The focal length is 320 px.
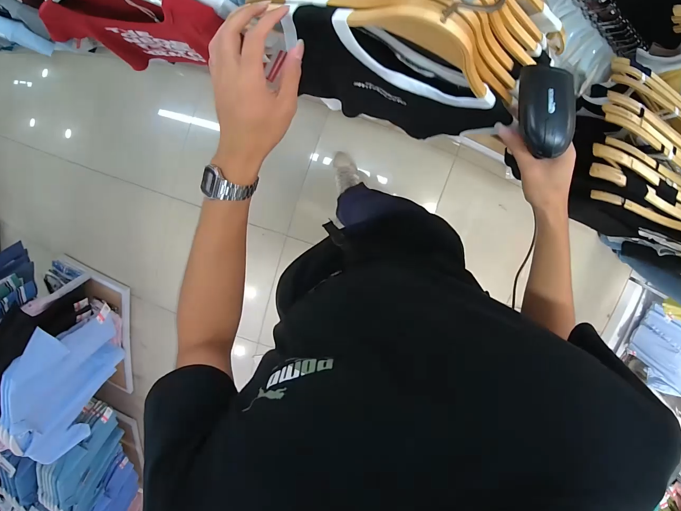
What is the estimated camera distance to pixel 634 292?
4.416 ft

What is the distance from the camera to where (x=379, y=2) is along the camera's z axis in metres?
0.23

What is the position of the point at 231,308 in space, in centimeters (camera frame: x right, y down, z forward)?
(-13.5, 6.5, 37.9)

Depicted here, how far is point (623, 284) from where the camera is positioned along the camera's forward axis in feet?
4.61

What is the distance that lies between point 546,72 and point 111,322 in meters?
1.56

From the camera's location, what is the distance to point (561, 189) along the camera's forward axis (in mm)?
303

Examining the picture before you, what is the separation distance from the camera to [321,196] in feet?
4.16

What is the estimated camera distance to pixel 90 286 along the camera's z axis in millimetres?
1269

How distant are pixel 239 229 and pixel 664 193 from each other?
0.61 metres

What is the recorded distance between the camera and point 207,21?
1.095 feet

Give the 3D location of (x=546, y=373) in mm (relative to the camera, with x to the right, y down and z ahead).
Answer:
(297, 177, 382)

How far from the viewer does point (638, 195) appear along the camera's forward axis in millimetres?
310

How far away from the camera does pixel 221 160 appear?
29.7cm

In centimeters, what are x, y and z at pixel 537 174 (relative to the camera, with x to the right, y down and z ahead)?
(21.8, -9.0, 30.3)

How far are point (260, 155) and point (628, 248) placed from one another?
1.11 meters
